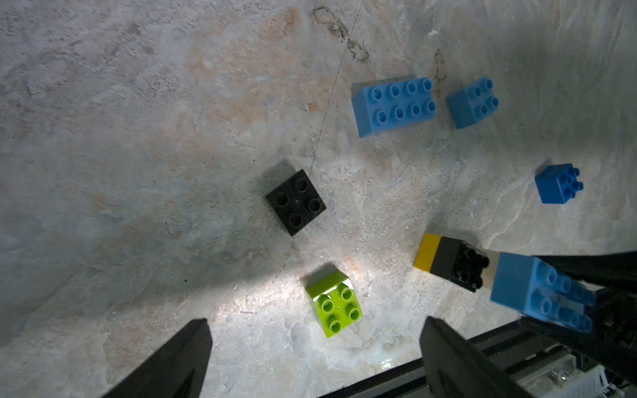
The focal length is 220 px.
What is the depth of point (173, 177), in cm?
14.7
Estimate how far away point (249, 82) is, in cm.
16.1
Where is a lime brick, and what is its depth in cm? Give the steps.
Location: (337, 307)
Edge pixels: (315, 312), (354, 292)
Apparent span = √((354 - 315)² + (312 - 292)²) = 44 px
Real span ≈ 3.1 cm
Depth = focal length · real span / apparent span = 220 · 3.1 / 44 = 15.5 cm
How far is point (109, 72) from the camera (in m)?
0.136
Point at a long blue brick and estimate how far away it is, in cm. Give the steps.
Location: (392, 105)
Edge pixels: (354, 114), (431, 97)
Apparent span = √((431 - 354)² + (114 - 97)²) = 79 px
Real span ≈ 6.7 cm
Depth = focal length · real span / apparent span = 220 · 6.7 / 79 = 18.7 cm
